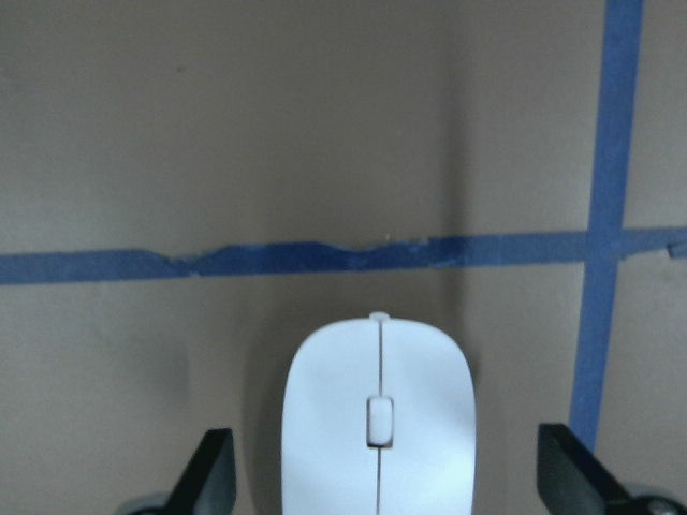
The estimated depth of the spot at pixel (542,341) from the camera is 157 millimetres.
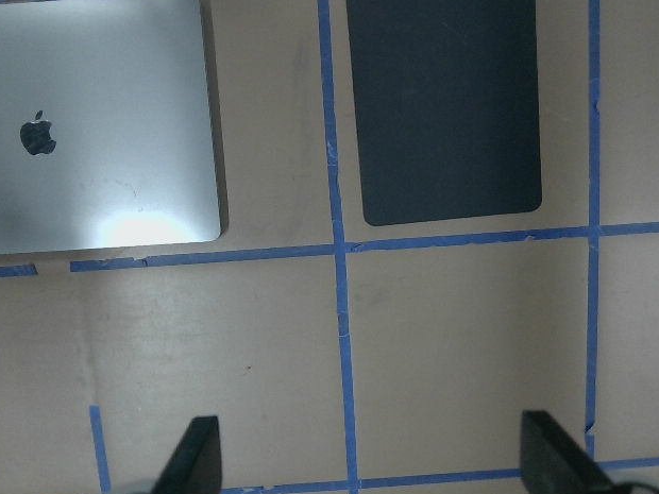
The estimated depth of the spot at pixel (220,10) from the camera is 425 millimetres.
